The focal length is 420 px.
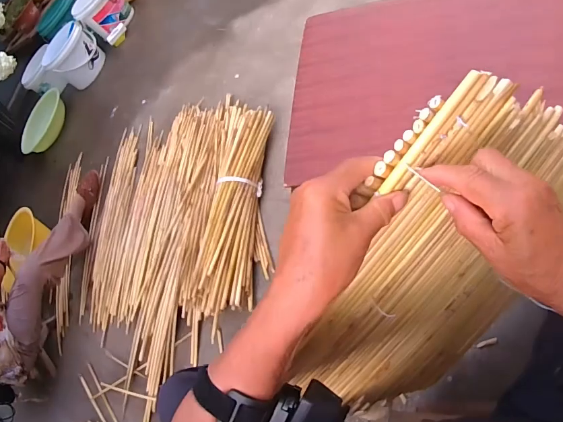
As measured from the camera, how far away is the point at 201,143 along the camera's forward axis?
3.792ft

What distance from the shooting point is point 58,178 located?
1.789m

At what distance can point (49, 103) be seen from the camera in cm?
182.9

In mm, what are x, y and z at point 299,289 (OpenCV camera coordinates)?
(10, 51, 268)

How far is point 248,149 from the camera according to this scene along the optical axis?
105.4 centimetres

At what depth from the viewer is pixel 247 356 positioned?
10.81 inches

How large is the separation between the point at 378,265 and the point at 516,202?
0.542 ft

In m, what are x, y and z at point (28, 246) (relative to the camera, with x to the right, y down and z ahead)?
(-1.034, 0.164, 1.444)

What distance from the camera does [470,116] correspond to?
11.16 inches

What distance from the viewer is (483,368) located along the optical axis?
0.679 meters

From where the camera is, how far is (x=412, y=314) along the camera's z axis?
469mm

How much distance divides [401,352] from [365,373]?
0.192ft

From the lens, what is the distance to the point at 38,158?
1985mm

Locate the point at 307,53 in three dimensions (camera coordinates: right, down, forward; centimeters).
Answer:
(4.9, -35.4, 88.9)
